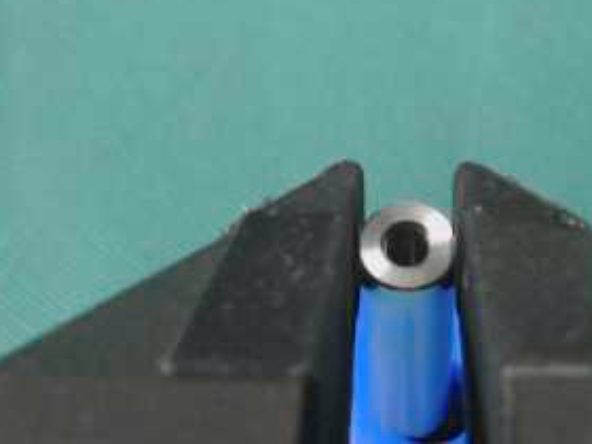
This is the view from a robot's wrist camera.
Estimate, in the real 3D scene, the distance from the spot at (180, 91) to the spot at (142, 426). -> Approximately 202 millimeters
Judging by depth only, is the spot at (231, 263) nearer to the viewer than the spot at (58, 220)? Answer yes or no. -> Yes
How far back from the lens is the spot at (77, 440)? -> Approximately 87 millimeters
What distance separates the spot at (142, 426) from the camera? -> Approximately 89 millimeters
Checking: how far is the spot at (58, 220) from the spot at (231, 263)? -> Approximately 163 millimeters
At what distance from the camera does the spot at (267, 430) appear? -> Approximately 90 millimeters
What distance separates the spot at (180, 335) from the camera? -> Approximately 103 millimeters
